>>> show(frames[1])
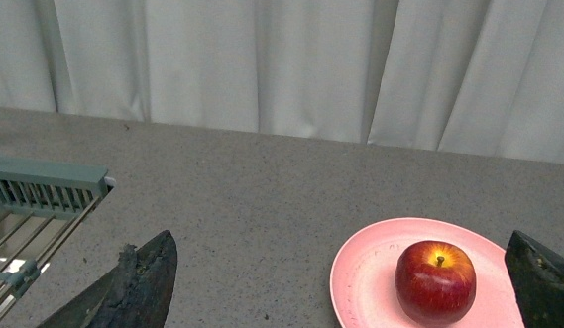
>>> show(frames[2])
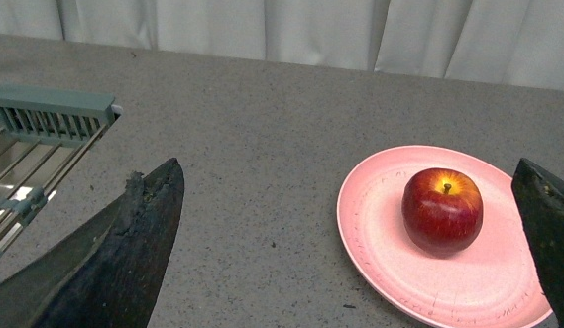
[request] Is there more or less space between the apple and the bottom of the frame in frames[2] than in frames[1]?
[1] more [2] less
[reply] 1
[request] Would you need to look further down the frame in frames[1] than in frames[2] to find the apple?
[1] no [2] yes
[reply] 2
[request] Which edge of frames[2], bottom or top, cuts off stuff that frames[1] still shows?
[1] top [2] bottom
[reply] 1
